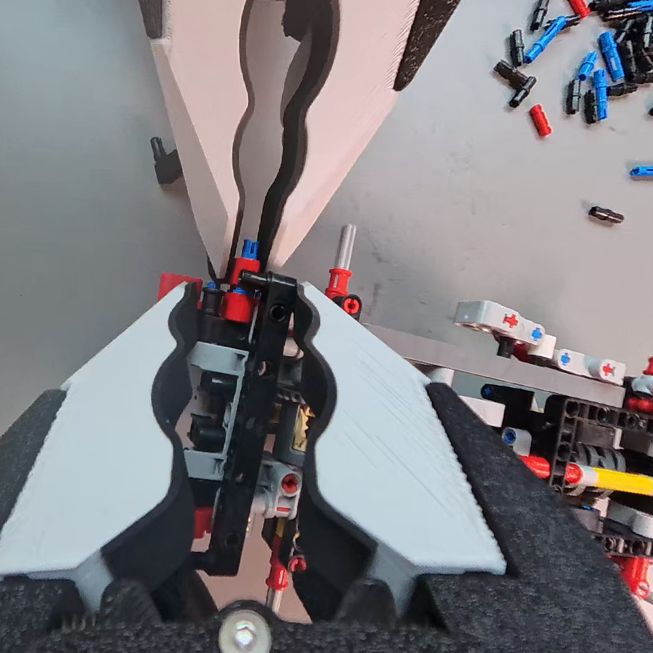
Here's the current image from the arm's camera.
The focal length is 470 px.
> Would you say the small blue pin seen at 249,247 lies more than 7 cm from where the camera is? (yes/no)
yes
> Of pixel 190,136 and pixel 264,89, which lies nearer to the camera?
pixel 190,136
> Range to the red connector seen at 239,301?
13.5 cm
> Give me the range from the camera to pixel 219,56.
11.1 cm
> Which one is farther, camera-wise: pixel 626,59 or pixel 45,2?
pixel 626,59
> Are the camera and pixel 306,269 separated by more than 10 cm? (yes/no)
yes
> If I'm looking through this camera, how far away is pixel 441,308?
24.0 cm
